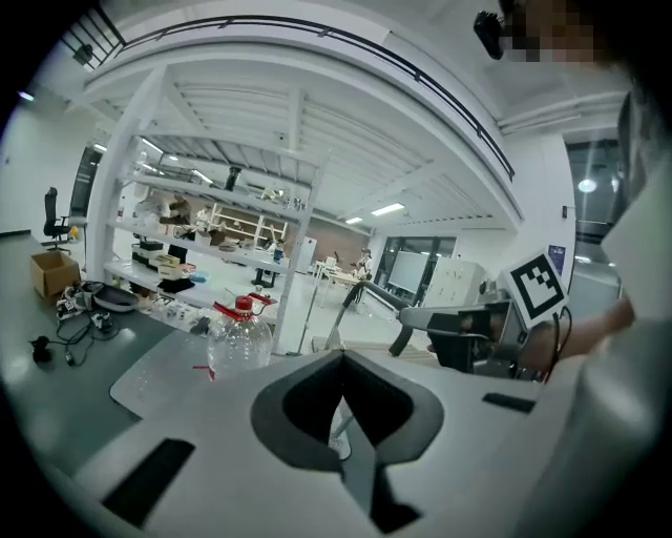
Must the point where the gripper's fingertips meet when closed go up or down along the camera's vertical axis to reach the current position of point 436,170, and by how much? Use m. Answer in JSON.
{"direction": "up", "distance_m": 1.441}

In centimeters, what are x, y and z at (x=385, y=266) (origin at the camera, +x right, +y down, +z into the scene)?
(167.3, -18.0, 550.5)

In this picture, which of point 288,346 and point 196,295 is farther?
point 288,346

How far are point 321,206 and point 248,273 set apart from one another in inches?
122.84

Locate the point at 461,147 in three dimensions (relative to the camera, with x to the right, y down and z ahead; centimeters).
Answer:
(136.0, -137.5, 122.8)

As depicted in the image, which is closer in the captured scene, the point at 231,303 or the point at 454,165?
the point at 231,303

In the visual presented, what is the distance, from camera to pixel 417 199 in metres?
3.047

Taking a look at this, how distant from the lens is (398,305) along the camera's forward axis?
528mm

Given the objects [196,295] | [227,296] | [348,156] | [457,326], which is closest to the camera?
[457,326]

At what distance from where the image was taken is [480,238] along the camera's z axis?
2.608m

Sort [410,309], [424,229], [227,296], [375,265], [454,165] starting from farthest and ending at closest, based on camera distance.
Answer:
[375,265] > [424,229] > [454,165] > [227,296] > [410,309]

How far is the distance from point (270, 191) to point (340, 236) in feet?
14.595

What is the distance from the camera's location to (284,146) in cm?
239.6

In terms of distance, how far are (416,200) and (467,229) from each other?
135.1 cm

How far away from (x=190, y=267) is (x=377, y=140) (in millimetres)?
2793

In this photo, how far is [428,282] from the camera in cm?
406.0

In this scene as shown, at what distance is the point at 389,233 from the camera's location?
5568 millimetres

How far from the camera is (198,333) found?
1129mm

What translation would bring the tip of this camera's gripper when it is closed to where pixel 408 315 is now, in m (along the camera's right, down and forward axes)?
(0.082, 0.004, 0.081)

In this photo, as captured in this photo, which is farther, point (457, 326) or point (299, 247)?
point (299, 247)

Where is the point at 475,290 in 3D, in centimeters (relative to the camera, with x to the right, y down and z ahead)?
(253.8, 35.6, 242.0)

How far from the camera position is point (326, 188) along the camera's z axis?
396.1cm

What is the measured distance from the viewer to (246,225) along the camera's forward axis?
488.6 centimetres

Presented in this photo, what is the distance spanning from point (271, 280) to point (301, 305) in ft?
3.947

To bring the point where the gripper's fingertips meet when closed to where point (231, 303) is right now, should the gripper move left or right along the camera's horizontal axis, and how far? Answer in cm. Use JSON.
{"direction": "left", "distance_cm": 89.4}

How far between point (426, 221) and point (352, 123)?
3392mm

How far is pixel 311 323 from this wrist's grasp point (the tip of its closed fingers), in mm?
2659
